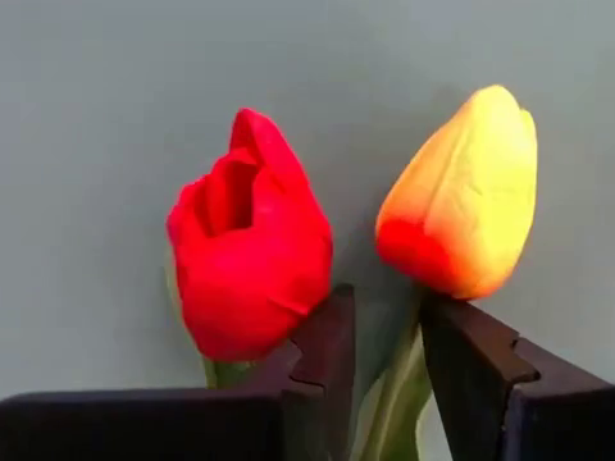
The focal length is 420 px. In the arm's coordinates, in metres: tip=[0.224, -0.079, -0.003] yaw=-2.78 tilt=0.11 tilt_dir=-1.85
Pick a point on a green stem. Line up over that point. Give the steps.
Green stem: at (393, 386)
Where the gripper would land: (394, 294)
Offset right in the picture ≈ 0.000 m
Offset up in the picture ≈ -0.023 m
Picture right, in the arm's axes = (cos(yaw), sin(yaw)) = (cos(-2.78), sin(-2.78)) = (-0.935, -0.354)
Picture up, in the arm's axes = (-sin(yaw), cos(yaw)) = (0.354, -0.935)
Move = offset right · picture right + offset up · picture up = 0.000 · (-0.935, -0.354) + (-0.023) · (0.354, -0.935) = (-0.008, 0.022) m
Goal = tip + move = (0.224, -0.079) + (-0.008, 0.022) = (0.216, -0.057) m
Distance to move = √((-0.008)² + 0.022²) = 0.023 m
Lined up to begin with (within 0.02 m)? 0.023 ≥ 0.02, so no
